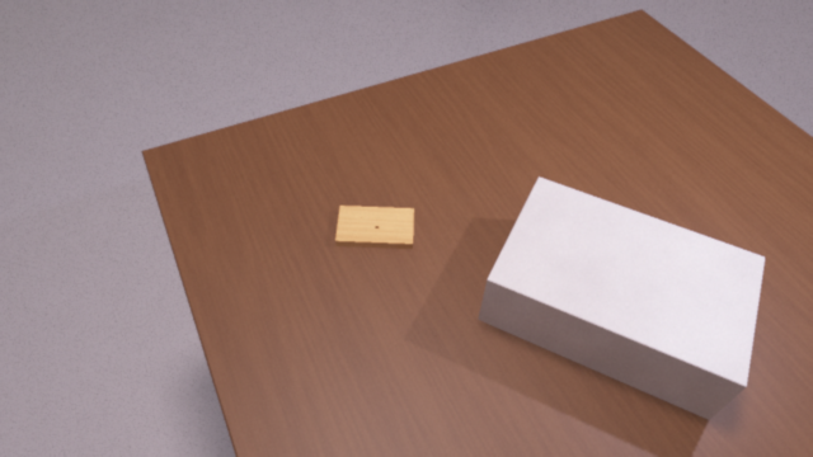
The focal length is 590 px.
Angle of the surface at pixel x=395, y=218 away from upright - 90 degrees
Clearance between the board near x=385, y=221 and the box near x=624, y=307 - 10.0 cm
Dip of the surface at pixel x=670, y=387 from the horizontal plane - 90 degrees
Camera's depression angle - 51 degrees
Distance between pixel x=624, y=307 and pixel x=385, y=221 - 27.5 cm
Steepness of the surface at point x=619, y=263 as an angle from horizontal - 0 degrees
